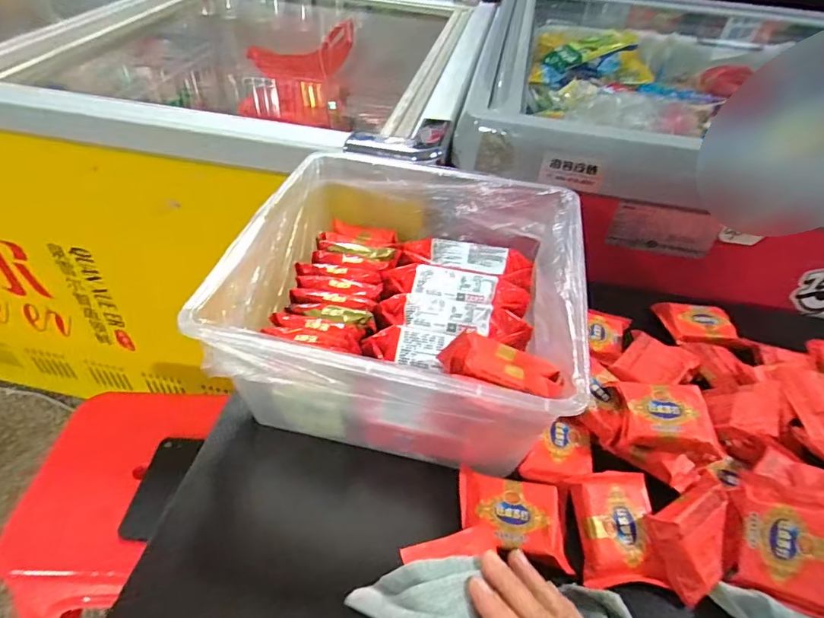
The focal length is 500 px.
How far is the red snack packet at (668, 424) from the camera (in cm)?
43.9
